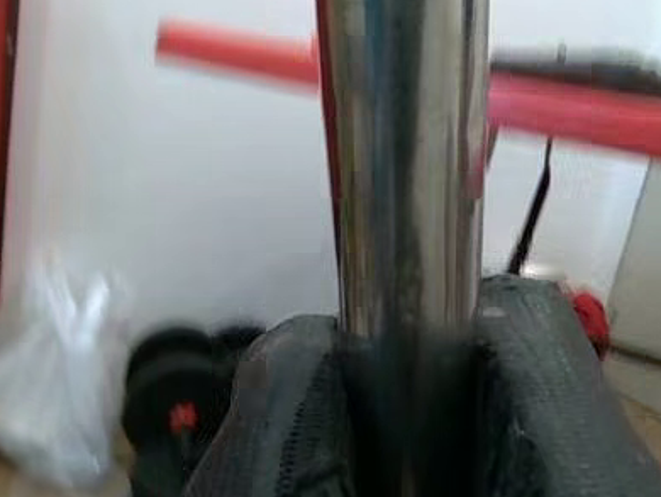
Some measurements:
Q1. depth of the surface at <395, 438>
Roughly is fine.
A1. 8 centimeters.

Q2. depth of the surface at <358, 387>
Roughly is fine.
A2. 8 centimeters.

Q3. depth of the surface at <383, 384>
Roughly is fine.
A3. 8 centimeters.

